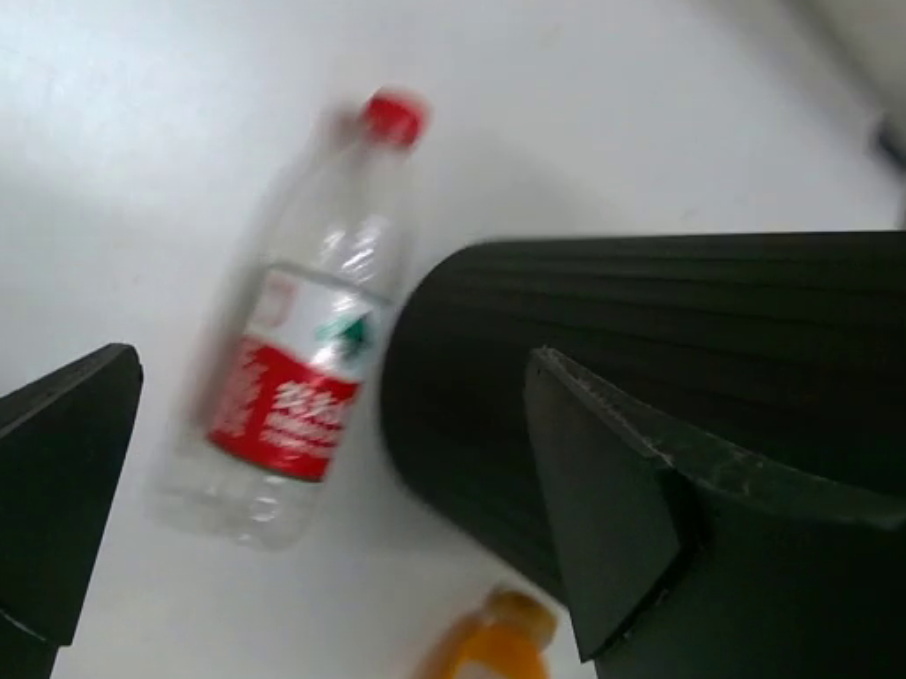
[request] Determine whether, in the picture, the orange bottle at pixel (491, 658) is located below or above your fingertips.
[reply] below
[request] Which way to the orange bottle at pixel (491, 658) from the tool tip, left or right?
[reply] right
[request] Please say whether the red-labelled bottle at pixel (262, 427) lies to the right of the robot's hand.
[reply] no
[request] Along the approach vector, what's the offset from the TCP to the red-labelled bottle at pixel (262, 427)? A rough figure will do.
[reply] ~6 centimeters
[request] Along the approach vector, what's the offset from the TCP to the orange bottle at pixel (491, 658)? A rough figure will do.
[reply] ~1 centimeter
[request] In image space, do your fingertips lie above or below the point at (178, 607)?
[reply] above
